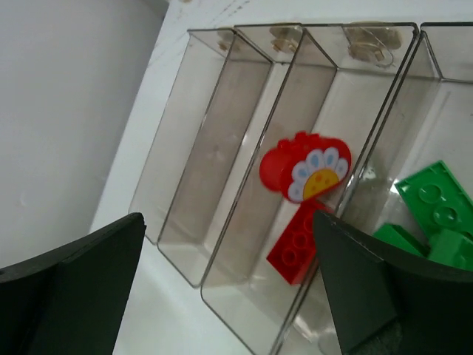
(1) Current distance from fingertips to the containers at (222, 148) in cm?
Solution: 17.1
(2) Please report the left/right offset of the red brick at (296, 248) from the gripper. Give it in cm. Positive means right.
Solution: 5.2
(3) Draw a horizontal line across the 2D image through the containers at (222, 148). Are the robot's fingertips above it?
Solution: no
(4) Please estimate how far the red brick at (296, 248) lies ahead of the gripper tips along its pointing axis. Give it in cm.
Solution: 2.5
